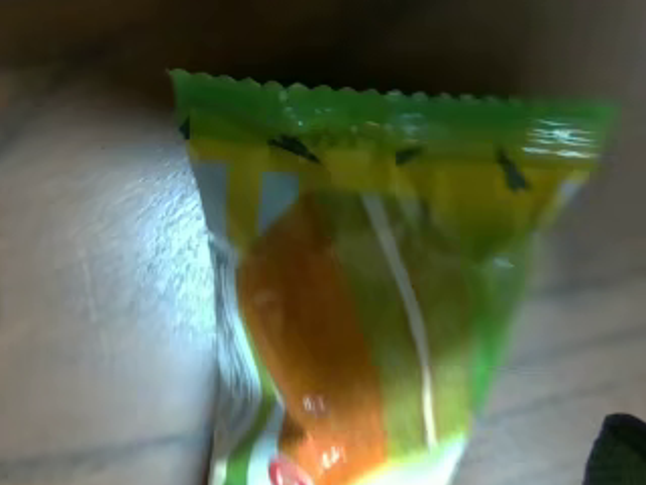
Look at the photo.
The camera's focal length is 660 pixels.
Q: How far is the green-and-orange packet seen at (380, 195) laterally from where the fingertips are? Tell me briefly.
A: Probably 1.5 centimetres right.
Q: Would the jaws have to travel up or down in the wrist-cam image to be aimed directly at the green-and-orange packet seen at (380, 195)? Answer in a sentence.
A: Go up to aim at the green-and-orange packet seen at (380, 195).
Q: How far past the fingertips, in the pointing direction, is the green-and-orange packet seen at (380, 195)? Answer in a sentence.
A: It's 0.7 centimetres.
